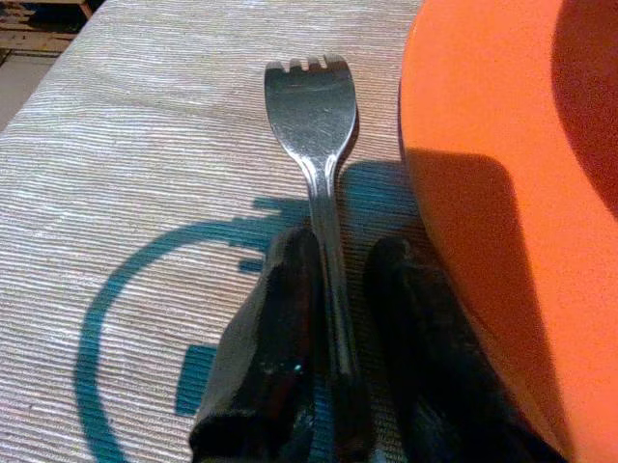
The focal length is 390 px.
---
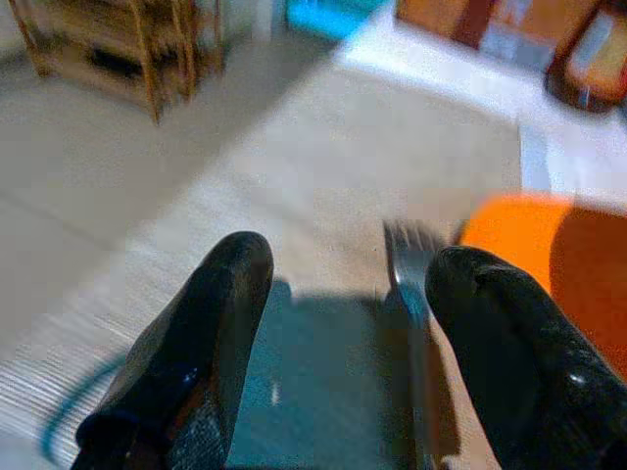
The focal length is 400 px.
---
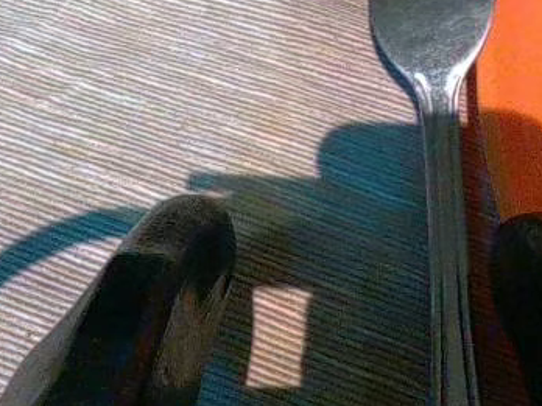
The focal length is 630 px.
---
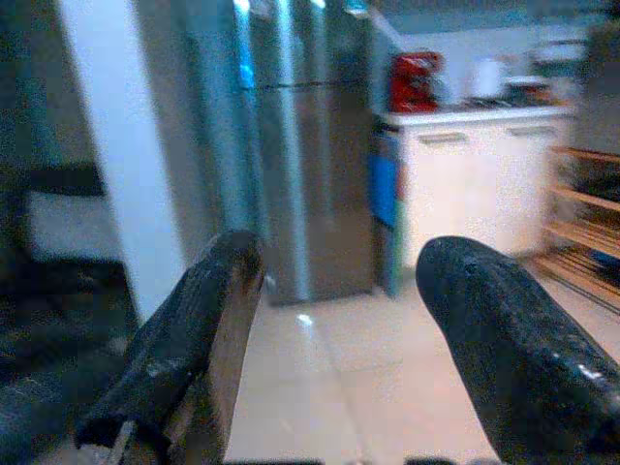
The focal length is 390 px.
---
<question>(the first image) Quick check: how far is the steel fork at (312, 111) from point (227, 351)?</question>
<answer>82 mm</answer>
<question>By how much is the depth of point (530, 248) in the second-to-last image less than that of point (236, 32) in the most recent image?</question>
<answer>1000 mm</answer>
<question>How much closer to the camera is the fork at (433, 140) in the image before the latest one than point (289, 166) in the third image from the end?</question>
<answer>119 mm</answer>
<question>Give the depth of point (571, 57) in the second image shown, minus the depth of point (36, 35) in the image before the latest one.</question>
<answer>191 mm</answer>
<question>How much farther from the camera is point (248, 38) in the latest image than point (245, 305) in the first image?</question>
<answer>1021 mm</answer>
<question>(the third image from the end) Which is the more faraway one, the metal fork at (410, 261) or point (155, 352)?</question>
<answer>The metal fork at (410, 261)</answer>
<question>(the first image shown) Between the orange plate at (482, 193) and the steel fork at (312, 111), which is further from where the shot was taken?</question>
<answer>The steel fork</answer>
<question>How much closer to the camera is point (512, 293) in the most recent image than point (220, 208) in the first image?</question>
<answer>46 mm</answer>
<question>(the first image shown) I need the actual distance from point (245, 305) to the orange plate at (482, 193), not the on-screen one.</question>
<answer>66 mm</answer>
